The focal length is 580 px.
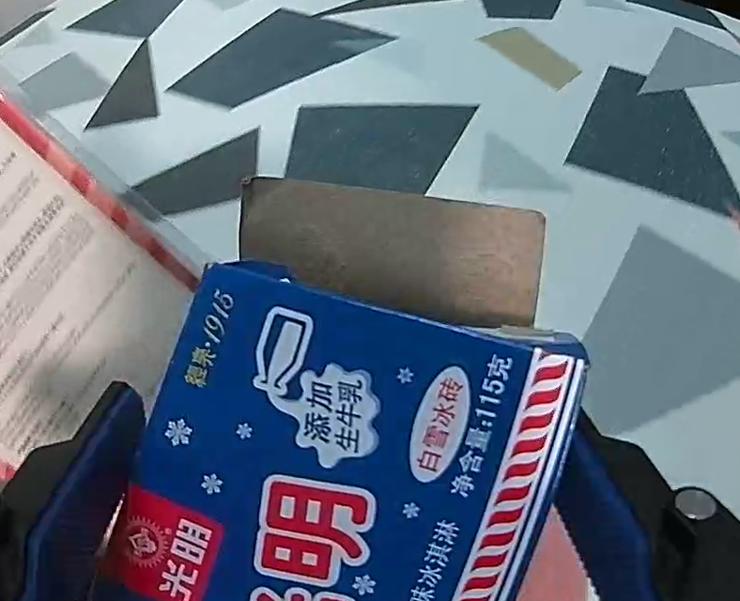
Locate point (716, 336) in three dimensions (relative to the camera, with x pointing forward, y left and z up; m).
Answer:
(0.233, -0.160, -0.020)

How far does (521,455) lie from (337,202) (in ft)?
0.232

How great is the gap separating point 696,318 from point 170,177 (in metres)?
0.285

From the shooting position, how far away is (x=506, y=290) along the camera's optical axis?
0.129m

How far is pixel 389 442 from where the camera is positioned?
10.1 cm

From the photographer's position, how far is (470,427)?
9.9 cm

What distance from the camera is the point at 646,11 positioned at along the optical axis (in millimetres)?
455

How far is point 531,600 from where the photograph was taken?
0.179 meters

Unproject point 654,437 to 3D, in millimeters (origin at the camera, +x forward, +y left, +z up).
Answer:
(206, -113, -56)

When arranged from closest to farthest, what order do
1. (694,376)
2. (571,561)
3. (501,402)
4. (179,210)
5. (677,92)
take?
(501,402) → (571,561) → (694,376) → (179,210) → (677,92)

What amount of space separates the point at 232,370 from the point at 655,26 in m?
0.500

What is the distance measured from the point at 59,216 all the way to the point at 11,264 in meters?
0.020

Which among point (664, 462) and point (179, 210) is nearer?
point (664, 462)

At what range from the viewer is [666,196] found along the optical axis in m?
0.291

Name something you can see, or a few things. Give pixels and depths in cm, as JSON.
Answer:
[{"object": "blue ice-cream box", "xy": [365, 483], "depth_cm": 10.1}, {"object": "table", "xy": [666, 163], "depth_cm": 31.0}]

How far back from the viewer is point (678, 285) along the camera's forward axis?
253mm

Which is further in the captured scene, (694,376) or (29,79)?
(29,79)

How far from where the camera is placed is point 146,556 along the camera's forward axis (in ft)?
0.334
